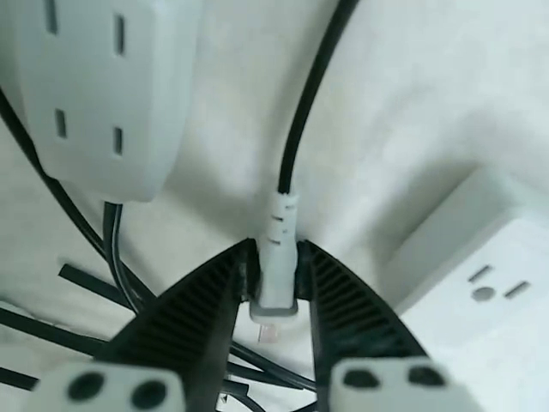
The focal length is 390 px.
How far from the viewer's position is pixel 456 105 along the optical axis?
0.093 metres

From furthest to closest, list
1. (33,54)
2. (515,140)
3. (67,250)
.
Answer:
(67,250)
(515,140)
(33,54)

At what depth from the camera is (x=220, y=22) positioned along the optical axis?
8.8 centimetres

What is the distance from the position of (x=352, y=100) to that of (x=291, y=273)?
0.172 ft

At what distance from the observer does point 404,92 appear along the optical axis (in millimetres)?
93

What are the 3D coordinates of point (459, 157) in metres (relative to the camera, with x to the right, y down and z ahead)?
(0.049, -0.011, 0.101)

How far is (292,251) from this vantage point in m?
0.115

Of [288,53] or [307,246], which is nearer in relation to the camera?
[288,53]

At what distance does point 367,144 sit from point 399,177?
0.045 feet

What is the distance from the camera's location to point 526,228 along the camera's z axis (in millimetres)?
89

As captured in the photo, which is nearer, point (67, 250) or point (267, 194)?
point (267, 194)

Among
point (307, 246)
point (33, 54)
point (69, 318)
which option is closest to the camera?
point (33, 54)

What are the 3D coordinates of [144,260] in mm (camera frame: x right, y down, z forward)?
(-44, 21, 137)

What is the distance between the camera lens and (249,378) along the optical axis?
16.3 centimetres

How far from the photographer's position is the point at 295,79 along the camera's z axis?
0.307ft

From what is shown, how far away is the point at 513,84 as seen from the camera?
89 mm

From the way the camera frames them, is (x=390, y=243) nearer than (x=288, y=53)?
No

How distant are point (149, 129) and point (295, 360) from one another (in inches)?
4.85

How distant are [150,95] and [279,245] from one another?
2.18 inches

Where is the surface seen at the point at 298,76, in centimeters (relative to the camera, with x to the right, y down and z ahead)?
(0.7, -3.0, 9.3)

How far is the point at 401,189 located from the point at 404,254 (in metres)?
0.022

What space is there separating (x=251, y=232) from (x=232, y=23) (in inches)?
2.43

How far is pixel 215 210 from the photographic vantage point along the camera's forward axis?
0.395 ft
